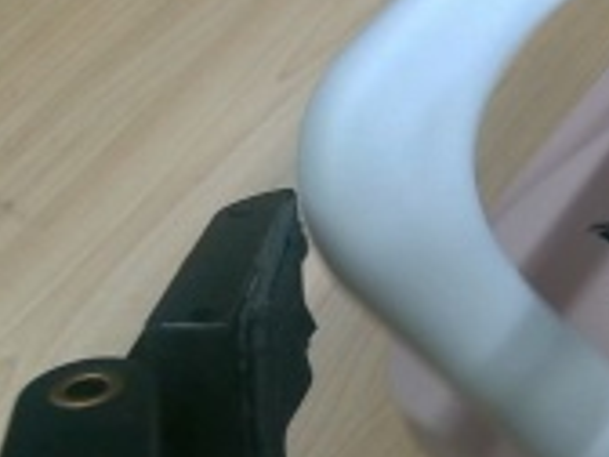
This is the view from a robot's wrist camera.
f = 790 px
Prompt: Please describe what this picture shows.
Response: The picture shows a close view of a black gripper finger beside a thick, curved white object resembling a handle, with a pale pink object partly visible behind it and a light wood-grain surface beneath.

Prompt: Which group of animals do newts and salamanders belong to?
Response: Newts and salamanders are amphibians.

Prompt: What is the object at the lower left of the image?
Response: A black gripper finger

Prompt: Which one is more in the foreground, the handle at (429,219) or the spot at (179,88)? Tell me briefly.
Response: That's the handle at (429,219).

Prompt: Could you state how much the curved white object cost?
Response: The price of the curved white object cannot be determined from the photo.

